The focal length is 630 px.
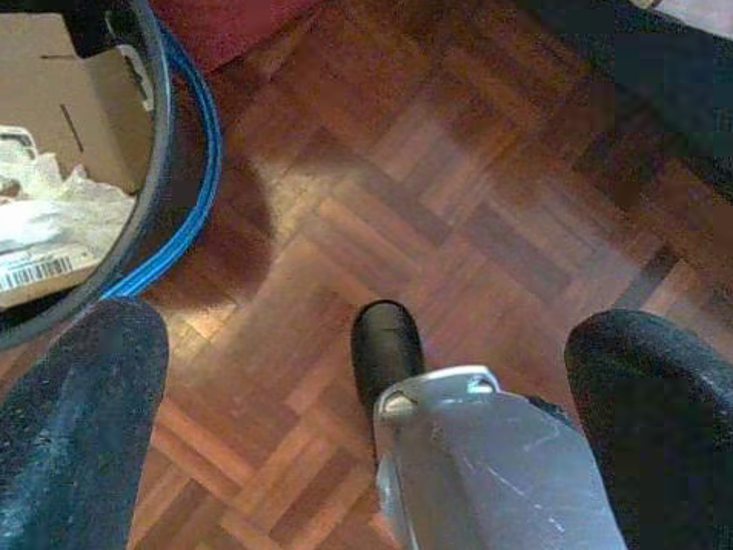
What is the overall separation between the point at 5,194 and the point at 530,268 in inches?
19.29

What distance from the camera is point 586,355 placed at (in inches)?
3.93

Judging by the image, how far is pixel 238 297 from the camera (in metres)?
0.635

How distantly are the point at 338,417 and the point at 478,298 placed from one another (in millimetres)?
189

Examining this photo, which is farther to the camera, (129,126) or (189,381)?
(189,381)

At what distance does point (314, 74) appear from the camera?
64.2 centimetres

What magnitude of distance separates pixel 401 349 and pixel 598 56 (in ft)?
1.128

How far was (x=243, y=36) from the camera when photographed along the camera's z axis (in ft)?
1.912

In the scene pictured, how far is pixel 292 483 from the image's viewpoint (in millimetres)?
629

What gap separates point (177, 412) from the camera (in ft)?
2.055

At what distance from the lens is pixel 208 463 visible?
0.627m

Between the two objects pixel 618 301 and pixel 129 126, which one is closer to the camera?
pixel 129 126

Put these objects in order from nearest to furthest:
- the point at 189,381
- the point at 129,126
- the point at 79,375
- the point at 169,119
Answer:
the point at 79,375
the point at 169,119
the point at 129,126
the point at 189,381

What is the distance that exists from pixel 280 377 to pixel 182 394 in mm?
104

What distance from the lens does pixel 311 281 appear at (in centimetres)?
64.0

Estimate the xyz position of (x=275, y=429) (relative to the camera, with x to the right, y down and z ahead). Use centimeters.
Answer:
(-9.5, 16.1, 63.2)

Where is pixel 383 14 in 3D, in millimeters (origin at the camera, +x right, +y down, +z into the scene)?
(16, -266, 645)

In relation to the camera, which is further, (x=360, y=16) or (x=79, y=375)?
(x=360, y=16)

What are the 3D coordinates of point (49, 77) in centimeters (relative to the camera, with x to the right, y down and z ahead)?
(-23.2, -14.4, 44.0)

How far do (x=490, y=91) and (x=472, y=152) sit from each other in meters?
0.065

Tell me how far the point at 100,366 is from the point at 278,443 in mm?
585

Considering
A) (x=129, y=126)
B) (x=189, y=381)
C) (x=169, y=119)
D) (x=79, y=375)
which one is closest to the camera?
(x=79, y=375)

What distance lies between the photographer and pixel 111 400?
7.2 centimetres
